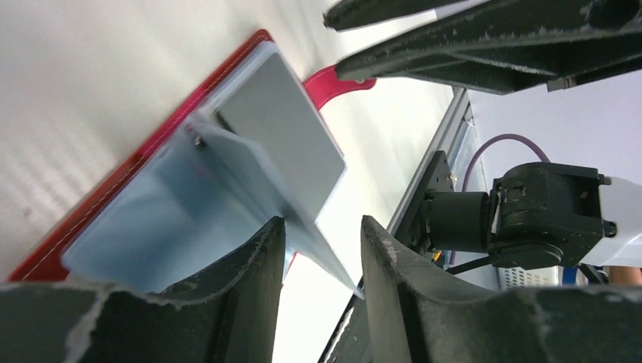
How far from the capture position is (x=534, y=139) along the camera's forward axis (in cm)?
56.0

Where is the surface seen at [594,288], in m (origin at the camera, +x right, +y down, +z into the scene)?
(0.027, 0.011, 0.033)

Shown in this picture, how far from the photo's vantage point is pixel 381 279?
0.09 meters

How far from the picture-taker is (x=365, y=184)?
0.27 meters

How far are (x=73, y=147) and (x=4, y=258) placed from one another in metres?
0.04

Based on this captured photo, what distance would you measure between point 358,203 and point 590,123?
1.550 ft

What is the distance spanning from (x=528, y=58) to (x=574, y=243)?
207mm

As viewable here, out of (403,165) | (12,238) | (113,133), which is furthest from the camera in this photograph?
(403,165)

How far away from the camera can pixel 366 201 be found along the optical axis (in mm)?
269

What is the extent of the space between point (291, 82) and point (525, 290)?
6.30 inches

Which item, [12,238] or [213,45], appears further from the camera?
[213,45]

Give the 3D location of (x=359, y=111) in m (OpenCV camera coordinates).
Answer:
(0.026, -0.057, 0.264)

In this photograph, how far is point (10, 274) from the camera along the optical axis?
97 millimetres

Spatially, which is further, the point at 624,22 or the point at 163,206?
the point at 163,206

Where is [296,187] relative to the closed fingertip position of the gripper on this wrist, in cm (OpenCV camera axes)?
(-1.4, -1.6, 2.9)

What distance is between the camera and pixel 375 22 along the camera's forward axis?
0.411 ft

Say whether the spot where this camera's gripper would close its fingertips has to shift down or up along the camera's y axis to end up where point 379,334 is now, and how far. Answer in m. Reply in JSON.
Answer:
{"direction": "down", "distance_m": 0.025}

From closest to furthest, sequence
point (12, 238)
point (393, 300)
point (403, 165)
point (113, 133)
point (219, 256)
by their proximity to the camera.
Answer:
point (393, 300)
point (12, 238)
point (113, 133)
point (219, 256)
point (403, 165)

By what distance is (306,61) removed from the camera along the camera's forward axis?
0.21 meters

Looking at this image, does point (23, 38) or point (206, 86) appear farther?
point (206, 86)

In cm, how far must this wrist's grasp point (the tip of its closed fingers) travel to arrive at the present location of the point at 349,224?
10.1

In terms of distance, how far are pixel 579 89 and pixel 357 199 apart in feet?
1.48

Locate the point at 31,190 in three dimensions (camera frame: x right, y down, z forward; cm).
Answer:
(-9.3, 0.2, 10.2)

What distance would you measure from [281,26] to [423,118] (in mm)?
235

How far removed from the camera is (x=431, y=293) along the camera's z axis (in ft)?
0.21

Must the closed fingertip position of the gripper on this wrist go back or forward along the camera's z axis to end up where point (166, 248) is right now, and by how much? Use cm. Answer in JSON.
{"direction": "back", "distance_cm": 2.2}

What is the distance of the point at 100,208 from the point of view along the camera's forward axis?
0.366 ft
